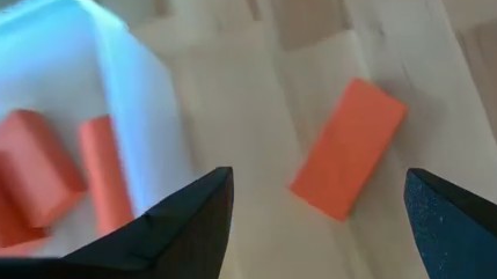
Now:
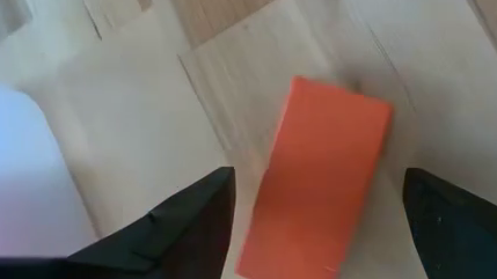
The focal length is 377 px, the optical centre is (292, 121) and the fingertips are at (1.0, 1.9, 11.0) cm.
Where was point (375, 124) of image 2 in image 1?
[394, 118]
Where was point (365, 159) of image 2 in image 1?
[382, 139]
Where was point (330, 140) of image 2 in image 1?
[367, 121]
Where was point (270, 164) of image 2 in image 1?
[322, 134]
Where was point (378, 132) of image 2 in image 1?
[394, 123]
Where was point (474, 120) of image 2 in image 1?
[455, 127]
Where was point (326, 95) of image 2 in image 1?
[369, 93]
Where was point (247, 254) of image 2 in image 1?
[300, 181]
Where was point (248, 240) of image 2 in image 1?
[301, 172]
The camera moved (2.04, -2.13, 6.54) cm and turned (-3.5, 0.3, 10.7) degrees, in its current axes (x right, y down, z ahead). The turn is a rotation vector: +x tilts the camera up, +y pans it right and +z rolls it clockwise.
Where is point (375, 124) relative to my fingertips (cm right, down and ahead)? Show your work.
In image 1: (394, 118)
Lens distortion: small
Corrected for the turn = (394, 118) rotated by (3.5, -0.3, -10.7) degrees = (388, 76)
Parallax in y = 76 - 124 = -48 px
Pixels from centre = 76 - 121 = -45 px
Depth = (focal length * move down - pixels from centre * move ahead) / parallax = (377 * (-2.13) - (-45) * 6.54) / (-48) = (-803.01 - (-294.3)) / (-48) = -508.71 / (-48) = 10.6 cm
Right of the camera = (x - centre x) * depth / focal length = (375 - 292) * 10.6 / 377 = 2.3 cm
Down from the camera = (y - centre y) * depth / focal length = (124 - 121) * 10.6 / 377 = 0.1 cm
Offset = (right, down, depth) - fingertips = (2.3, 0.1, 10.6) - (1.0, 1.9, 11.0) = (1.3, -1.8, -0.4) cm
Is that point where the fingertips would close? no
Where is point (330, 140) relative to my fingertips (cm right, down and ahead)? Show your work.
In image 1: (367, 121)
Lens distortion: small
Corrected for the turn = (367, 121) rotated by (3.5, -0.3, -10.7) degrees = (362, 84)
Parallax in y = 84 - 140 = -56 px
Pixels from centre = 84 - 121 = -37 px
Depth = (focal length * move down - pixels from centre * move ahead) / parallax = (377 * (-2.13) - (-37) * 6.54) / (-56) = (-803.01 - (-241.98)) / (-56) = -561.03 / (-56) = 10.0 cm
Right of the camera = (x - centre x) * depth / focal length = (330 - 292) * 10.0 / 377 = 1.0 cm
Down from the camera = (y - centre y) * depth / focal length = (140 - 121) * 10.0 / 377 = 0.5 cm
Offset = (right, down, depth) - fingertips = (1.0, 0.5, 10.0) - (1.0, 1.9, 11.0) = (0.0, -1.4, -1.0) cm
Is that point where the fingertips would close? maybe
